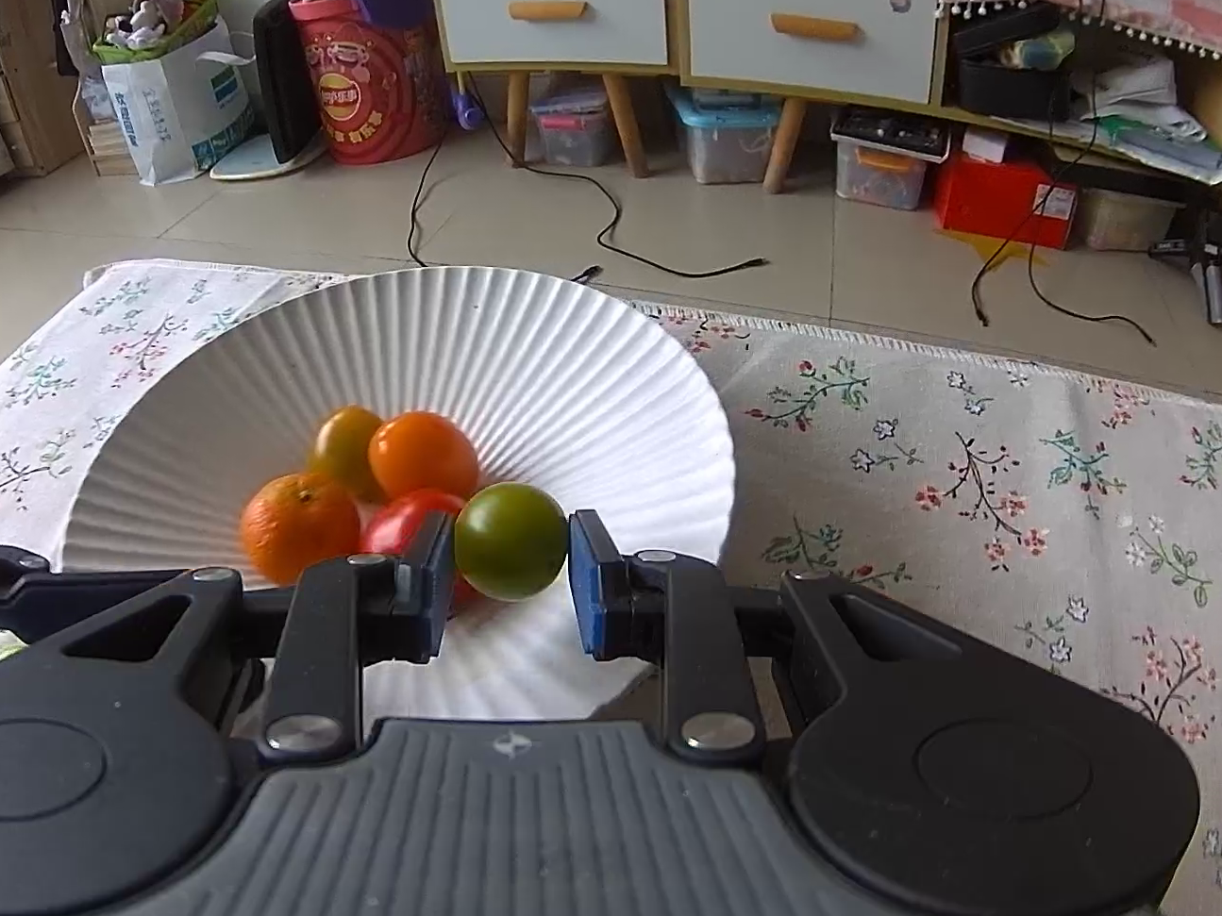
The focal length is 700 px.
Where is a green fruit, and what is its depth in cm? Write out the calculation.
Location: (512, 530)
Endpoints: (510, 483), (510, 600)
Size in the image = 600 - 483 = 117 px
Real size: about 2.4 cm
Depth = focal length * real size / size in the image = 700 * 2.4 / 117 = 14.4 cm
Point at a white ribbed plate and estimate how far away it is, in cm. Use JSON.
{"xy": [575, 398], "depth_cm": 23.3}
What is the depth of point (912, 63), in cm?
77.9
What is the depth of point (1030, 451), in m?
0.210
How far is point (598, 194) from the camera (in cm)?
107.7
